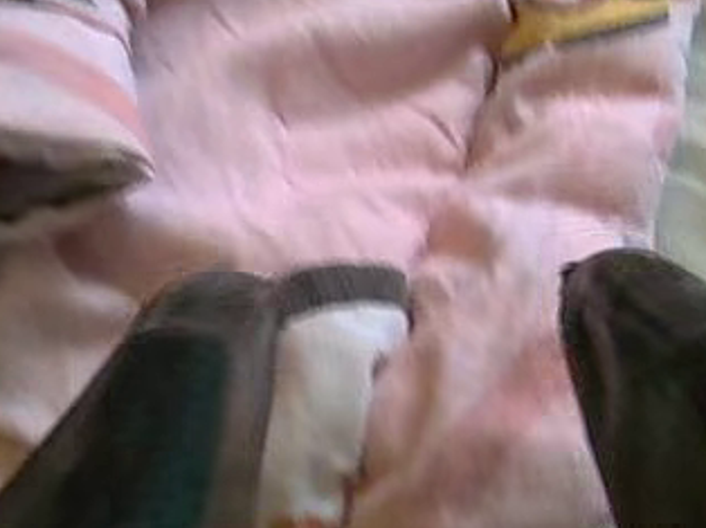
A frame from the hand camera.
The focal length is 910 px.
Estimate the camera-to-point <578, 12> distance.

22.5 cm.

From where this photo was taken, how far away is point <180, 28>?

22.0 cm.

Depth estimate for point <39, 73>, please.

18.1 cm.

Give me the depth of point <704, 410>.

6.8 cm.

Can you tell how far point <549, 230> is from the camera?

18.8 cm.

